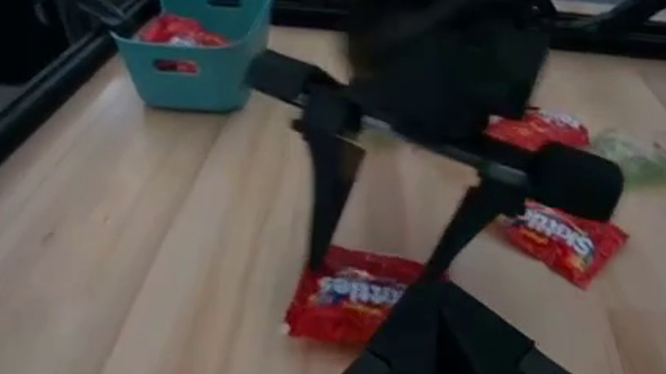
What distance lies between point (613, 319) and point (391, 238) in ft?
0.439

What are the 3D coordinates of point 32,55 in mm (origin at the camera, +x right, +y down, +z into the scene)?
(-1190, -517, 2153)

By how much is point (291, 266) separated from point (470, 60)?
0.158 metres

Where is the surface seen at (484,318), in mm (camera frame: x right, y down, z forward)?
(26, 22, 83)

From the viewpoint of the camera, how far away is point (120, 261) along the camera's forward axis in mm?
293

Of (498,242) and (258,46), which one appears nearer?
(498,242)

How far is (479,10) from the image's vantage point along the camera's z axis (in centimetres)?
18.4

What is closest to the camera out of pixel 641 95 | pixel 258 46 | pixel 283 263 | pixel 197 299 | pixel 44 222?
pixel 197 299

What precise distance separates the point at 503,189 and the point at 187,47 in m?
0.256

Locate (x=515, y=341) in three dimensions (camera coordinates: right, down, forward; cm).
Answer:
(2.7, 2.3, 7.3)

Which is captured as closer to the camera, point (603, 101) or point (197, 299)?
point (197, 299)

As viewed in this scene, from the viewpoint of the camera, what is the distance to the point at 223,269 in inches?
11.34

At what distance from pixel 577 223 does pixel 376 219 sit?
0.128m

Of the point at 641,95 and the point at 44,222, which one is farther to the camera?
the point at 641,95

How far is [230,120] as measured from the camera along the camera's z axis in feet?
1.361

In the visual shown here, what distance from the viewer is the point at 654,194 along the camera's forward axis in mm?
353

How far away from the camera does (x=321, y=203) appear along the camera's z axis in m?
0.260

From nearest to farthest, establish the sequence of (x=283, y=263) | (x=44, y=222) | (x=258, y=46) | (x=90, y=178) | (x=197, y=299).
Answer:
(x=197, y=299) → (x=283, y=263) → (x=44, y=222) → (x=90, y=178) → (x=258, y=46)

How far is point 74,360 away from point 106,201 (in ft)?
0.385

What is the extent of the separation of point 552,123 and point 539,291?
165 millimetres

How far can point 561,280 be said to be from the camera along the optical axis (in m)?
0.285

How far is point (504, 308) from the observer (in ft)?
0.880

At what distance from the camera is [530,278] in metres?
0.285
